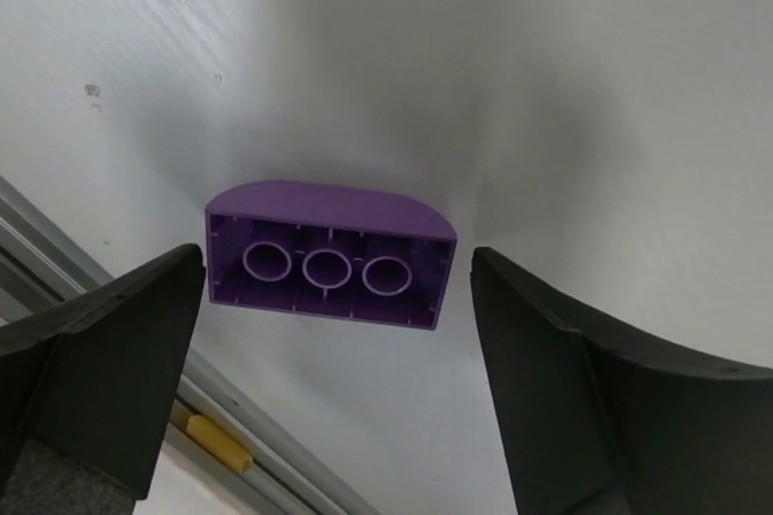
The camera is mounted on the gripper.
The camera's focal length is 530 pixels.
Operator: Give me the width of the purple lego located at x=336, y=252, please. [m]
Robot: 0.036 m
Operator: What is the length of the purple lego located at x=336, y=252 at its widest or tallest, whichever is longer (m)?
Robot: 0.062 m
